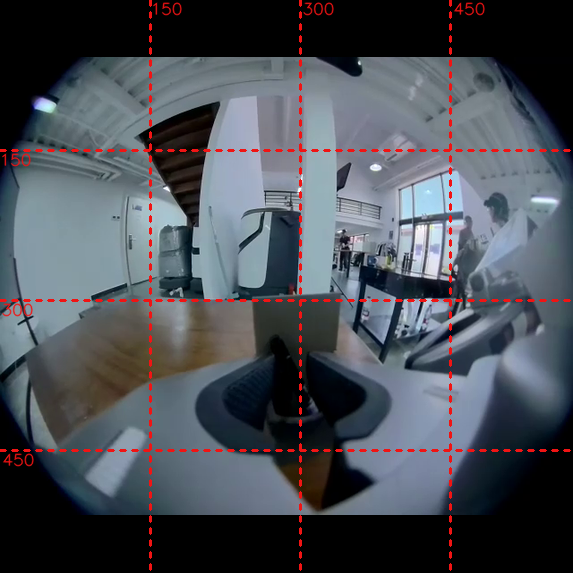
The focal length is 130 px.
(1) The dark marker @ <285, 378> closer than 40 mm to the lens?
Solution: no
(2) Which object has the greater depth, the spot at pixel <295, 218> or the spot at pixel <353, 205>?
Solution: the spot at pixel <353, 205>
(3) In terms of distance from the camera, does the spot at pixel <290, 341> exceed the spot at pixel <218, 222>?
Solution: no
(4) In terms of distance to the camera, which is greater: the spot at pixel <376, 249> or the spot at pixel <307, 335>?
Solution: the spot at pixel <376, 249>
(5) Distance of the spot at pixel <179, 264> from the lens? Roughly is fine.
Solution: 1819 mm
